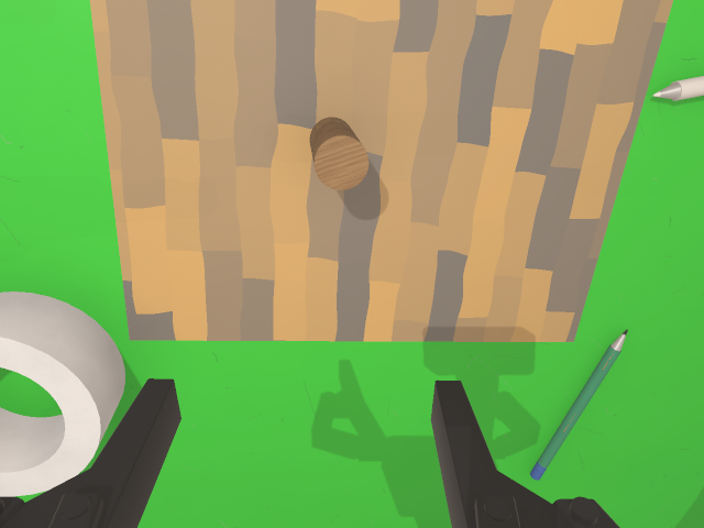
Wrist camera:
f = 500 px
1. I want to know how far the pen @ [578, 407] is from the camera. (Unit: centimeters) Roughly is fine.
Around 38 centimeters.
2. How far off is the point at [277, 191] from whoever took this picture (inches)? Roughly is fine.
The point at [277, 191] sits about 12 inches away.
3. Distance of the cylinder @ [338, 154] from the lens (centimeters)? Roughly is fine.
It's 23 centimeters away.
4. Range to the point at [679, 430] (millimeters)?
It's 413 millimeters away.
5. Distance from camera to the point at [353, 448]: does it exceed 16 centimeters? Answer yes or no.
yes
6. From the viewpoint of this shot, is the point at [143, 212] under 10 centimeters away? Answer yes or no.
no
